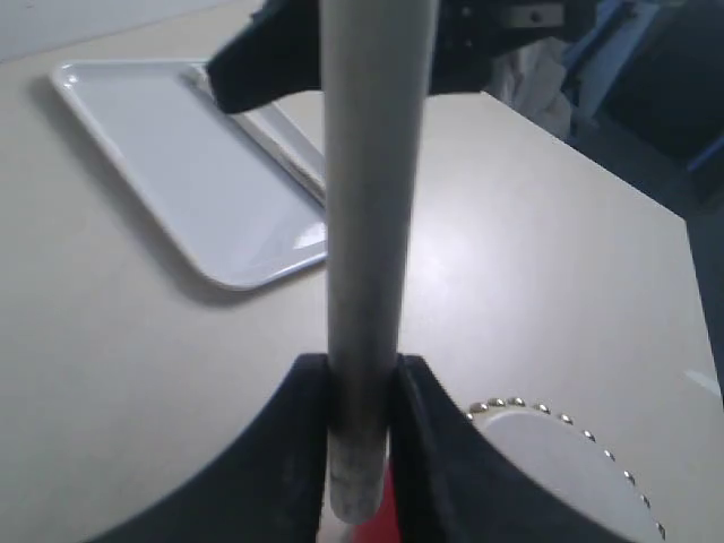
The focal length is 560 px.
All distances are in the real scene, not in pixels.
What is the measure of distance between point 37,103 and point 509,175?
1.682 ft

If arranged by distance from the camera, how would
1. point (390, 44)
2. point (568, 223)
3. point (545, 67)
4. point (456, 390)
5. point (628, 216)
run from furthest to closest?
1. point (545, 67)
2. point (628, 216)
3. point (568, 223)
4. point (456, 390)
5. point (390, 44)

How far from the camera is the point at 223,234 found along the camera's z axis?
41.4cm

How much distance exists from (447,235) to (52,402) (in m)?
0.368

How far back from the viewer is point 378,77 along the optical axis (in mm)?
69

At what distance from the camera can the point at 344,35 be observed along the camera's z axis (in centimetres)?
6.7

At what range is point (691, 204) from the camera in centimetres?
280.1

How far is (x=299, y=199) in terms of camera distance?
482 millimetres

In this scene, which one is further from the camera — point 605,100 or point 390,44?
point 605,100

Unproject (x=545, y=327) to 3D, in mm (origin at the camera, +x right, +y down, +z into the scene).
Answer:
(170, 74, 510)

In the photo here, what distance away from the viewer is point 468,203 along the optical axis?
0.610m

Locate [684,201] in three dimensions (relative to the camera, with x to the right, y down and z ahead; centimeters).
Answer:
(161.2, -22.0, 278.8)

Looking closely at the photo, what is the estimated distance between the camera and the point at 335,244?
0.087 meters

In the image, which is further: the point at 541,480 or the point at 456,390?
the point at 456,390

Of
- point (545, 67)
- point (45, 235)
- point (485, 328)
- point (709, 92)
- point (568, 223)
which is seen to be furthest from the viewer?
point (709, 92)

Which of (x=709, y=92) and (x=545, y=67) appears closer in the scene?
(x=545, y=67)

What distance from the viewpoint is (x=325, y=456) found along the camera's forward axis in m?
0.105

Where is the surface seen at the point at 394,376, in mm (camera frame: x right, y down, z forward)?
(7, 25, 105)

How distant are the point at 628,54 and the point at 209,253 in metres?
2.983

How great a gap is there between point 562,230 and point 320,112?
31.3cm

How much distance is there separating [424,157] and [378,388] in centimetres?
55.7

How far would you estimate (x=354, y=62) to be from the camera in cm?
6.8

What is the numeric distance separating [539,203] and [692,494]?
0.351 metres
